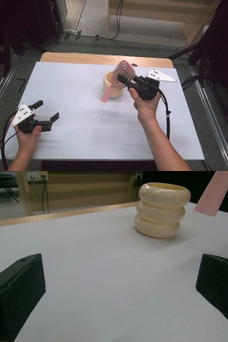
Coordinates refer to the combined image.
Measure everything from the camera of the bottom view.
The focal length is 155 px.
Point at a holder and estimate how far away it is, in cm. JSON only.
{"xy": [161, 210], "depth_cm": 30.5}
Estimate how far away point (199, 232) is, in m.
0.387
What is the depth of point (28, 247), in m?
0.273
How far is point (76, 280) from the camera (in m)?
0.213
